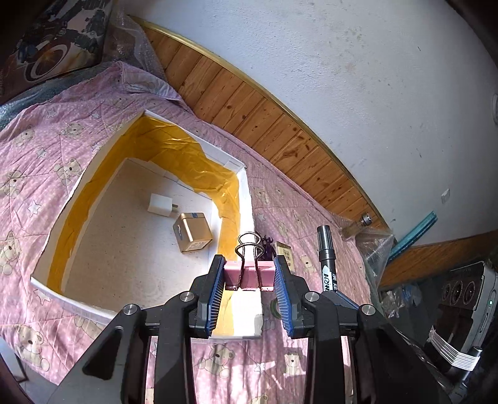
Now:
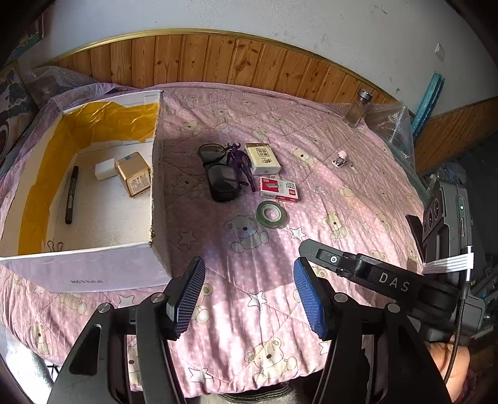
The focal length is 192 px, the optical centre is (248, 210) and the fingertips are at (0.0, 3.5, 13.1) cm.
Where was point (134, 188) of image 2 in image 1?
[190, 247]
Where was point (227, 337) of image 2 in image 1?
[238, 390]
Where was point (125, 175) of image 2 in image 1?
[191, 235]
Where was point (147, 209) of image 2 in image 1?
[193, 271]
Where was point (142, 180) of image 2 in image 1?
[200, 244]
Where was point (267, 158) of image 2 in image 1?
[289, 262]
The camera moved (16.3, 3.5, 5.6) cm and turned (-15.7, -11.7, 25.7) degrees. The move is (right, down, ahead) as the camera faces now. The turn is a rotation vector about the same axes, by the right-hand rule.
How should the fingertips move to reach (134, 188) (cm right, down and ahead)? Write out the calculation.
Same point in image 1: (190, 247)
Lens distortion: too large to triangulate
Depth by eye ≈ 26.2 cm
Right of the camera ≈ -17.9 cm
Down from the camera ≈ -3.5 cm
From the fingertips = (right, down, depth) - fingertips = (-17.9, -3.5, 26.2) - (0.0, 3.5, 13.1) = (-17.9, -7.0, 13.1) cm
Between the fingers? no
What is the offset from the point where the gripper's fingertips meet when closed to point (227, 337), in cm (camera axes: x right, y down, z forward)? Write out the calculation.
Same point in image 1: (238, 390)
Lens distortion: too large to triangulate
Depth by eye ≈ 19.1 cm
Right of the camera ≈ -2.6 cm
Down from the camera ≈ 15.1 cm
From the fingertips = (right, down, depth) - fingertips = (-2.6, 15.1, 19.1) - (0.0, 3.5, 13.1) = (-2.6, 11.6, 6.0) cm
Between the fingers? no
